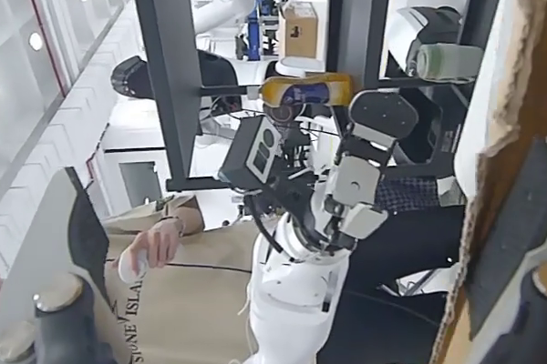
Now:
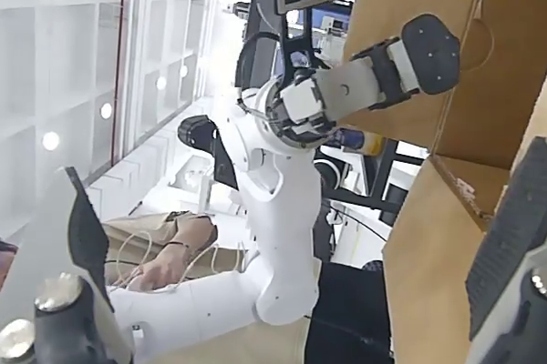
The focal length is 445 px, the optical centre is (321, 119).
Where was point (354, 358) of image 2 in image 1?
[370, 312]
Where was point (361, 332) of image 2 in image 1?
[372, 282]
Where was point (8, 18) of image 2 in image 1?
out of view
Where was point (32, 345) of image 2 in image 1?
on the gripper
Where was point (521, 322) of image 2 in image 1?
on the gripper
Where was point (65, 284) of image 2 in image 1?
on the gripper
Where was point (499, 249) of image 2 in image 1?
on the gripper
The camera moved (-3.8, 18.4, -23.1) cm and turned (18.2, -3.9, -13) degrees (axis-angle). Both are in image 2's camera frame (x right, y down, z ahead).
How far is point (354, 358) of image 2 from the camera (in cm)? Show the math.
Match in image 1: (370, 312)
Lens distortion: small
With the camera's turn undone = (370, 312) rotated by (-18.2, 3.9, 13) degrees = (342, 528)
Shift in y = 528 - 358 = 170 px
Pixels from centre = 528 - 119 = 409 px
Depth = (focal length * move down - pixels from centre * move ahead) / shift = (445 * 18.4 - 409 * (-23.1)) / 170 = (8188 - (-9447.9)) / 170 = 17635.9 / 170 = 103.7 cm
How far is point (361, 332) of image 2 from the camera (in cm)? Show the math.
Match in image 1: (372, 282)
Lens distortion: small
With the camera's turn undone = (372, 282) rotated by (-18.2, 3.9, 13) degrees = (352, 485)
Shift in y = 485 - 332 = 153 px
Pixels from centre = 485 - 119 = 366 px
Depth = (focal length * move down - pixels from centre * move ahead) / shift = (445 * 18.4 - 366 * (-23.1)) / 153 = (8188 - (-8454.6)) / 153 = 16642.6 / 153 = 108.8 cm
